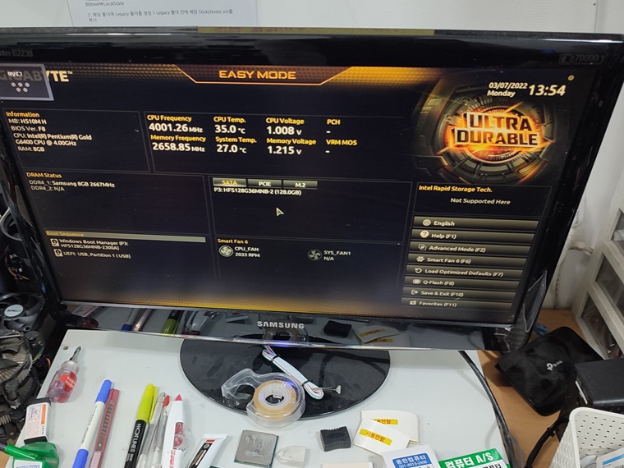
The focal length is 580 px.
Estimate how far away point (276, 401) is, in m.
0.654
